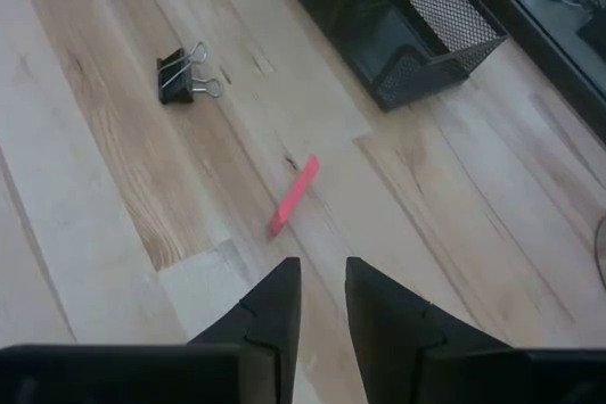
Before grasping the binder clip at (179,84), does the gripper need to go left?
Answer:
Yes
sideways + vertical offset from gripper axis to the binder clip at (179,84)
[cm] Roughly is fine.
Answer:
8 to the left / 5 up
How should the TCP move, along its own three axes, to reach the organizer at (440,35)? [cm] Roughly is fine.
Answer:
12 to the right / 8 up / 26 forward
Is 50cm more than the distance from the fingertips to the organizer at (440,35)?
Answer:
Yes
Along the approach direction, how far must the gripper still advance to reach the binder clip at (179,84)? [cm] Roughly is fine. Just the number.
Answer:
14
